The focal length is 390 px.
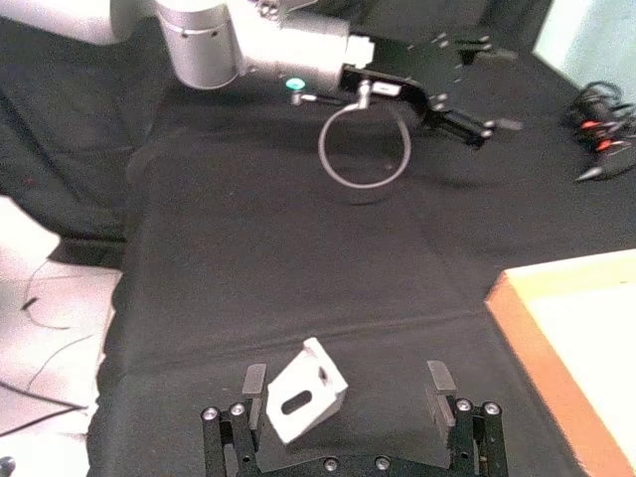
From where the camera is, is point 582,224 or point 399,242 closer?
point 399,242

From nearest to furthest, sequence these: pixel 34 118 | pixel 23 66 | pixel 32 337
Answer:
1. pixel 23 66
2. pixel 34 118
3. pixel 32 337

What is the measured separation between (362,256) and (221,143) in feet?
0.684

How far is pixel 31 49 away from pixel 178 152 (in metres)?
0.635

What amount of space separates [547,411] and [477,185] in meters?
0.230

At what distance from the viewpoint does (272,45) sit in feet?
0.977

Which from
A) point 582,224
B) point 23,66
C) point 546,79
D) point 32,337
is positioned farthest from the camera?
point 32,337

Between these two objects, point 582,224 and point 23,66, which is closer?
point 582,224

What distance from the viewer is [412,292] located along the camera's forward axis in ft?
1.011

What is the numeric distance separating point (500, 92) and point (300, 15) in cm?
37.3

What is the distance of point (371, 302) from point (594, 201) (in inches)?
11.04

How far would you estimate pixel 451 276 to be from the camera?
322mm

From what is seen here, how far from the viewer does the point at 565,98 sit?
549 mm

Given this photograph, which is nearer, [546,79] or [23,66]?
[546,79]

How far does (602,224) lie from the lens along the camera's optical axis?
37.9 cm

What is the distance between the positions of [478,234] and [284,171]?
0.644 feet

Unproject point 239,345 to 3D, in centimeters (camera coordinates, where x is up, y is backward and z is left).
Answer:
(-7.3, -27.0, 5.3)

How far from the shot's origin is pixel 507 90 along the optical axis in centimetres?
55.5

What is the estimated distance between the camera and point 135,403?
241 millimetres

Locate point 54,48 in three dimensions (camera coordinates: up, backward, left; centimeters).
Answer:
(38.5, -78.1, 53.0)

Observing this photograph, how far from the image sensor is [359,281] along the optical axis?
31.3 cm

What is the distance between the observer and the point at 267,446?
22.8 centimetres

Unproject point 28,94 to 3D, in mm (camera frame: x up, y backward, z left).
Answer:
(317, -849, 633)
